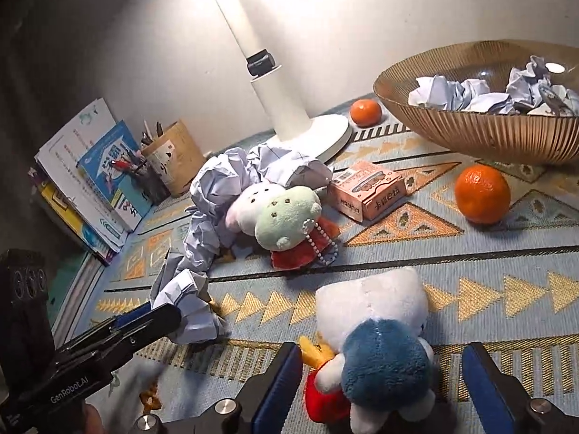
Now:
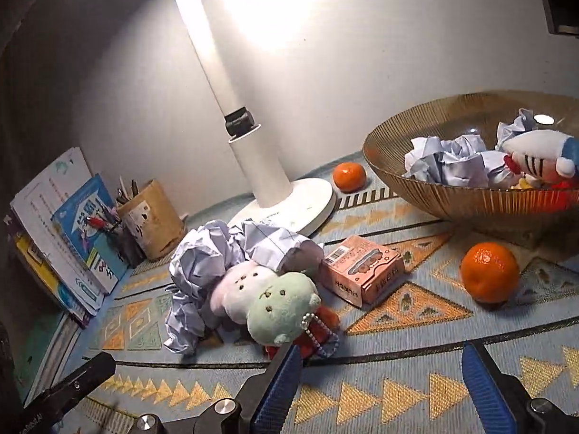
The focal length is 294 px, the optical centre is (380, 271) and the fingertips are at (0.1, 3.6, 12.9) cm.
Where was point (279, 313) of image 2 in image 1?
[282, 218]
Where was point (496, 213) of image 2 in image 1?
[493, 140]
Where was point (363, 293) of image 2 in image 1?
[364, 208]
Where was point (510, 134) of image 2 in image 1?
[519, 78]
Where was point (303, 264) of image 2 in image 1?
[312, 183]
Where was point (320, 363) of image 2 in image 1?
[319, 271]
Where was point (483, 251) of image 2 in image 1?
[474, 171]
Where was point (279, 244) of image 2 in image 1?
[289, 163]
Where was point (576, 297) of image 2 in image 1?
[568, 228]
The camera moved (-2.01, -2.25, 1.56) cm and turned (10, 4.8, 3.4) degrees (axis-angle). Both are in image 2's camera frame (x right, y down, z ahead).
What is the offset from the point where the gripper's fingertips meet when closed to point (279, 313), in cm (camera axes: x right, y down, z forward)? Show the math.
Same point in image 1: (282, 218)
Lens distortion: too large to triangulate
Depth ≈ 15.8 cm
Right of the camera ≈ -5.7 cm
Down from the camera ≈ 2.4 cm
Offset = (right, down, depth) − fingertips = (-5.7, 2.4, 15.8) − (0.1, 3.6, 12.9) = (-5.8, -1.2, 2.9) cm
Between the fingers? no
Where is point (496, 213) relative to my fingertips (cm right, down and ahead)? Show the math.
Same point in image 1: (493, 140)
Lens distortion: large, but it mostly cancels out here
Corrected for the turn = (493, 140) rotated by (-10, -4.8, -3.4) degrees = (454, 195)
Parallax in x = 454 − 496 = -42 px
Pixels from centre = 454 − 380 = 74 px
Depth = (focal length × move right − pixels from centre × move ahead) / parallax = (294 × (-2.01) − 74 × 1.56) / (-42) = (-590.94 − 115.44) / (-42) = -706.38 / (-42) = 16.8 cm
Right of the camera ≈ 7.2 cm
Down from the camera ≈ -3.5 cm
Offset = (right, down, depth) − fingertips = (7.2, -3.5, 16.8) − (0.1, 3.6, 12.9) = (7.1, -7.1, 3.9) cm
Between the fingers? no
